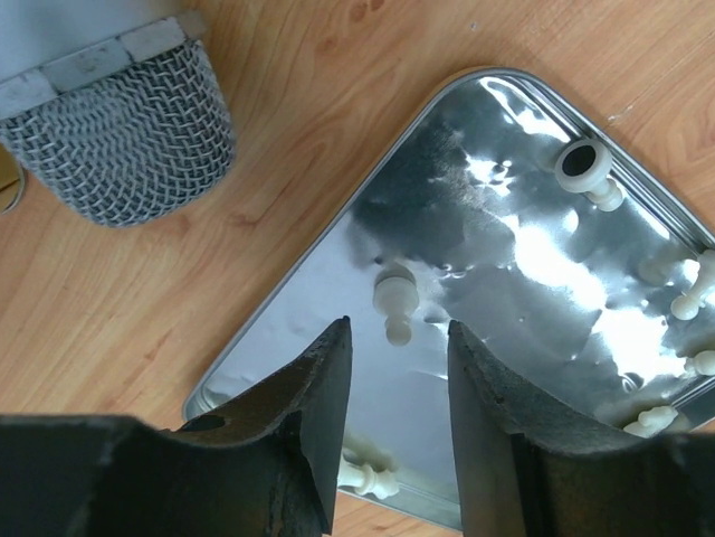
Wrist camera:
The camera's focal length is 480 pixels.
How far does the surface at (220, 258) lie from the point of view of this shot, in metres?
0.166 metres

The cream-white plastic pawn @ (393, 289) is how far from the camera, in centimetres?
16.3 centimetres

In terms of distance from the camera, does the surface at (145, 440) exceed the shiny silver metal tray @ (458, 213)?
no

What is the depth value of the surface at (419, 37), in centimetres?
12.3 centimetres

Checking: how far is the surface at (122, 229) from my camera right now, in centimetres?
16.1 centimetres

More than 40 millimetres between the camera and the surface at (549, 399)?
yes

